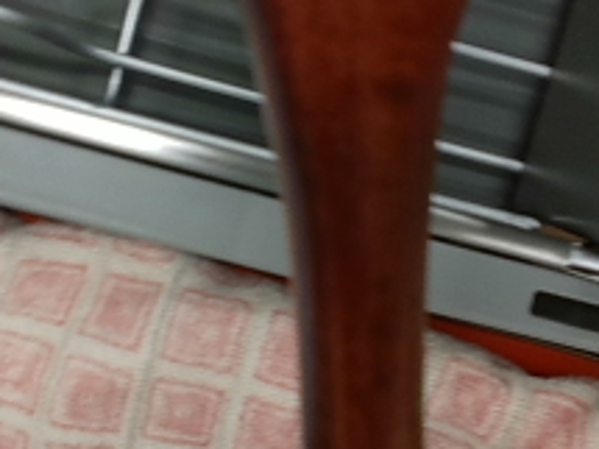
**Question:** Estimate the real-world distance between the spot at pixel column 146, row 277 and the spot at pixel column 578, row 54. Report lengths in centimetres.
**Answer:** 14.0 centimetres.

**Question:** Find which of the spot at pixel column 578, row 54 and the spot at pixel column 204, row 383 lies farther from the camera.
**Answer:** The spot at pixel column 578, row 54.

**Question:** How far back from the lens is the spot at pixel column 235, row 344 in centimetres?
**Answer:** 20.5 centimetres.

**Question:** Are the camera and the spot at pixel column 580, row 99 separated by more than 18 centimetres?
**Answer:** Yes.

